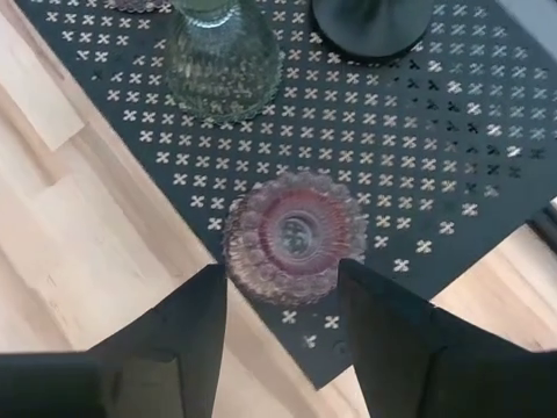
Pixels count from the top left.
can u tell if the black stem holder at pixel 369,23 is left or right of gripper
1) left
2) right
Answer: 2)
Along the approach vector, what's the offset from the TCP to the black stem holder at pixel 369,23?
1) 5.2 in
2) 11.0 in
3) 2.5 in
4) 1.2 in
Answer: 1)
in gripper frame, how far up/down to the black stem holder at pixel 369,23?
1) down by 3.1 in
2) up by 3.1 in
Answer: 2)
